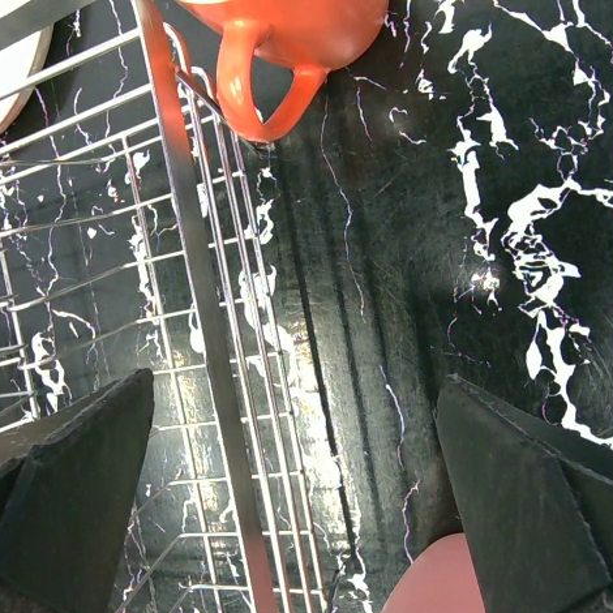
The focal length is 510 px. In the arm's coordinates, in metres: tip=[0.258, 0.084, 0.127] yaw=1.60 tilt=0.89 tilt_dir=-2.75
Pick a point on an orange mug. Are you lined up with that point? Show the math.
Orange mug: pixel (312, 38)
Going straight down, the gripper lands at: (387, 344)
Gap right in the picture: about -0.012 m
Gap up in the picture: about 0.123 m
Picture right, in the arm's axes = (cos(yaw), sin(yaw)) = (cos(1.60), sin(1.60)) = (-0.029, 1.000)
Picture up, in the arm's axes = (-sin(yaw), cos(yaw)) = (-1.000, -0.029)
Move = gap right * picture right + gap up * picture up = -0.012 * (-0.029, 1.000) + 0.123 * (-1.000, -0.029) = (-0.123, -0.016) m
Target = tip + move = (0.258, 0.084) + (-0.123, -0.016) = (0.135, 0.068) m
Length of the move = sqrt((-0.123)^2 + (-0.016)^2) = 0.124 m
Lined up (within 0.02 m)? 0.124 >= 0.02, so no
